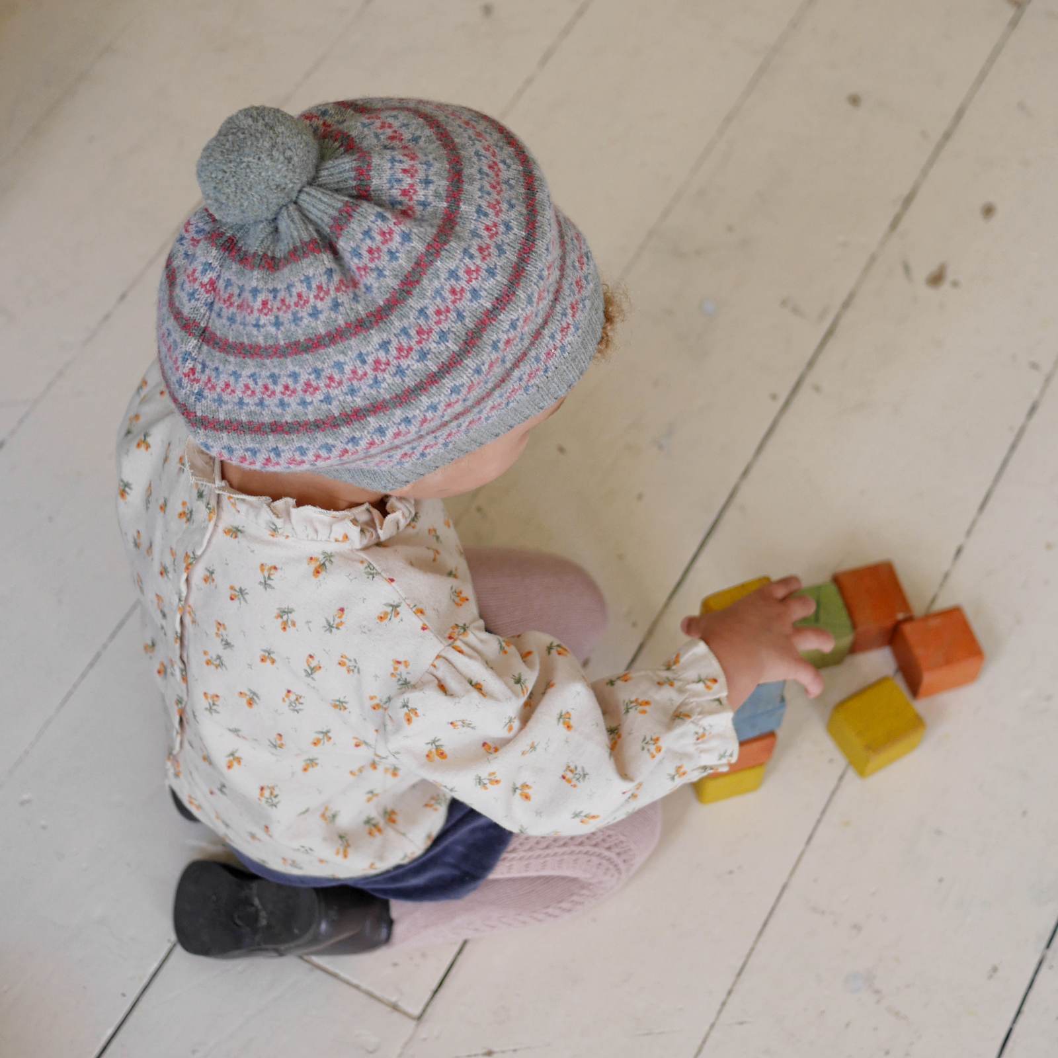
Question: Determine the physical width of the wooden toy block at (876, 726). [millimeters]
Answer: I'd put it at 42 mm.

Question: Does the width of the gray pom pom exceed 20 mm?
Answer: yes

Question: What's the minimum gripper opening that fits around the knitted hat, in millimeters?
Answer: It's about 174 mm across.

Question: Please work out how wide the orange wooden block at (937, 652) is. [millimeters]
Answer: Maybe 42 mm.

